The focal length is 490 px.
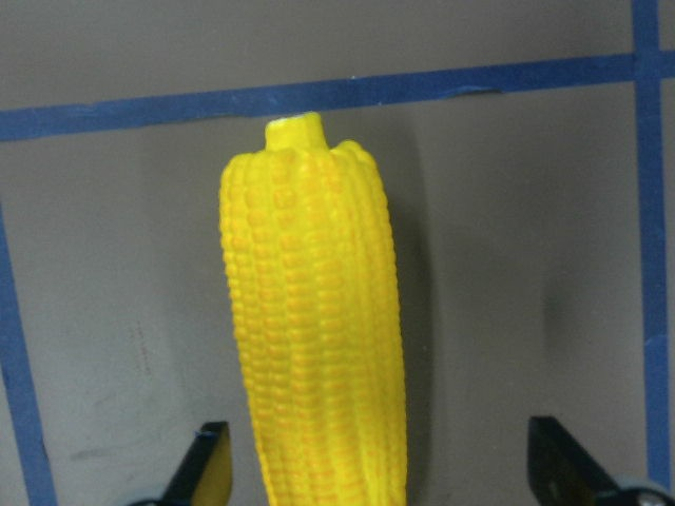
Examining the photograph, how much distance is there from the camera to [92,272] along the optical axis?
173 millimetres

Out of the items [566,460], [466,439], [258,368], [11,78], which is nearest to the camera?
[566,460]

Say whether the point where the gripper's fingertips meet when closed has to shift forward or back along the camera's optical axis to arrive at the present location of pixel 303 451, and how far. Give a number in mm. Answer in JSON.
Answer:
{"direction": "back", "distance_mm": 19}

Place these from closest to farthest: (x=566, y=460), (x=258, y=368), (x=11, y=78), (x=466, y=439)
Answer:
(x=566, y=460), (x=258, y=368), (x=11, y=78), (x=466, y=439)

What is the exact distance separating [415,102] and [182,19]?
84mm

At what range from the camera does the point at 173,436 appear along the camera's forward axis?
182mm

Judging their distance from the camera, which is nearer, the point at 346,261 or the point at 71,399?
the point at 346,261

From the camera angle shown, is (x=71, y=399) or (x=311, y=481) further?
(x=71, y=399)

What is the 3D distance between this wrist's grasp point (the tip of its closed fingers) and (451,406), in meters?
0.042

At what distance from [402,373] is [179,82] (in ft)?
0.399

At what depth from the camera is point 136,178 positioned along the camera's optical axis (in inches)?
6.68

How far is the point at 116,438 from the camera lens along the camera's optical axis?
0.592 ft

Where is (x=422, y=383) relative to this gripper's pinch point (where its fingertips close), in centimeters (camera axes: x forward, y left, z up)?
(2.6, -1.9, 0.9)

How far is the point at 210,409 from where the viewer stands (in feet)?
0.596

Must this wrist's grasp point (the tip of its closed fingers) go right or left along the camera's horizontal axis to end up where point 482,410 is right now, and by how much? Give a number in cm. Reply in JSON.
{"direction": "right", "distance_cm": 4.3}

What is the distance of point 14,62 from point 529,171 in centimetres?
18.2

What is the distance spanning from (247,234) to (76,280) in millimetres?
78

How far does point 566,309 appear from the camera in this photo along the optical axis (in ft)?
0.612

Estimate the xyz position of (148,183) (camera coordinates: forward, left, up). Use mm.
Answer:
(170, 66, 25)

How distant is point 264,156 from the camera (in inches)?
5.37

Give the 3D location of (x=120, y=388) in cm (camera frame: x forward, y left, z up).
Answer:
(17.8, 8.0, -4.9)

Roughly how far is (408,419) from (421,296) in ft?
0.157

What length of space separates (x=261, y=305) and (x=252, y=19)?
0.098 m

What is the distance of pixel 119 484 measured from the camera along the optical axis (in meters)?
0.183

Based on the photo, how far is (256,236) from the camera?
134 mm

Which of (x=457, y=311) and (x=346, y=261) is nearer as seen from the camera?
(x=346, y=261)

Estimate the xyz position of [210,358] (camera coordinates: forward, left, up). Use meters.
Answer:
(0.179, 0.047, -0.038)
